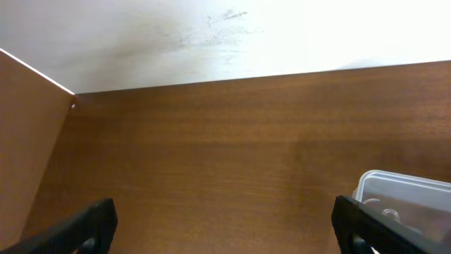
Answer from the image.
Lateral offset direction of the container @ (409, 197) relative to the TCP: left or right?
Right.
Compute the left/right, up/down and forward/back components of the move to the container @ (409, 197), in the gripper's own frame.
Right by 265 mm, down by 163 mm, forward by 179 mm.
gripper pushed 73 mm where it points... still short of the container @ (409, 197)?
Yes.
